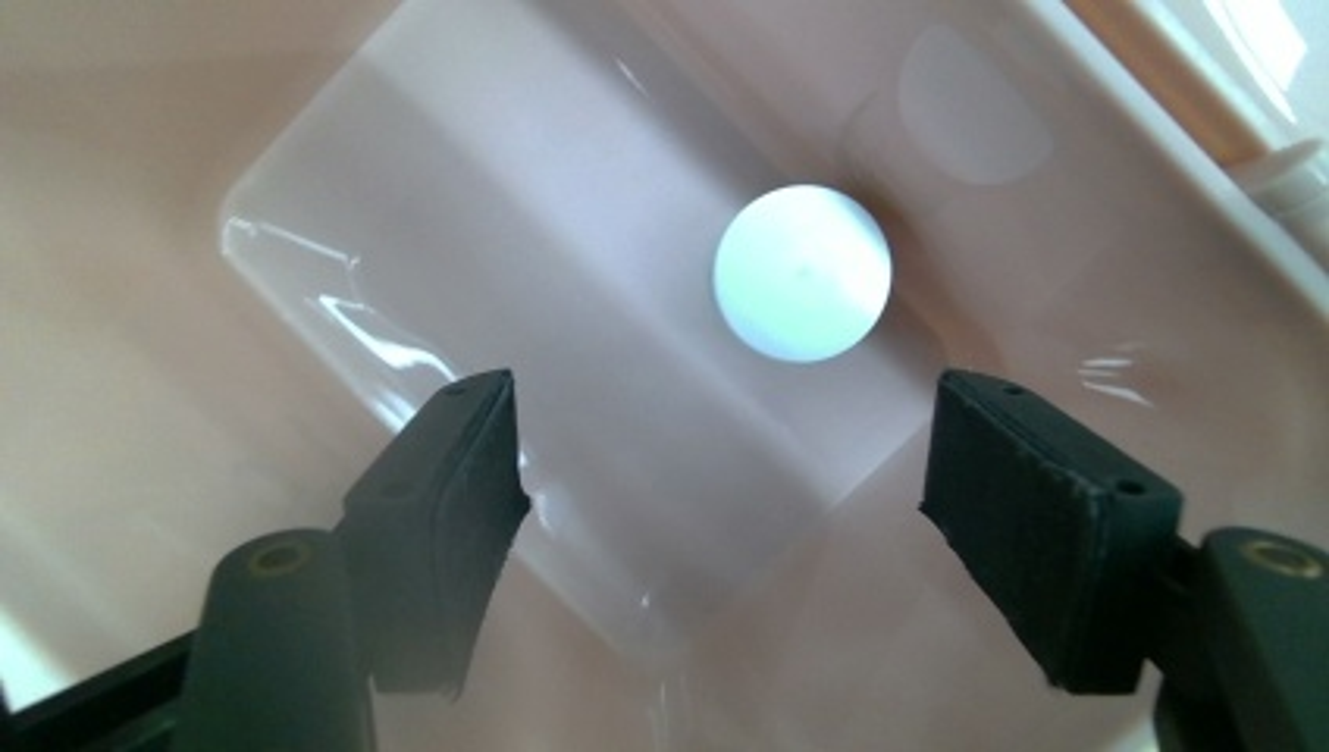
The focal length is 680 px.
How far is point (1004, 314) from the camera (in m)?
0.174
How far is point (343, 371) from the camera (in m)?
0.216
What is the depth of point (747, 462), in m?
0.215
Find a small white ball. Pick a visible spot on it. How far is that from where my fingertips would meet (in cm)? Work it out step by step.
Where the fingertips would meet: at (716, 428), depth ≈ 11.2 cm
Small white ball: at (807, 274), depth ≈ 15.4 cm
Forward = object depth - fingertip depth = 15.4 - 11.2 = 4.2 cm
Right of the fingertips ≈ 2.4 cm
Down from the fingertips ≈ -3.2 cm
Straight-line distance = √(forward² + right² + down²) = √(4.2² + 2.4² + (-3.2)²) = 5.8 cm
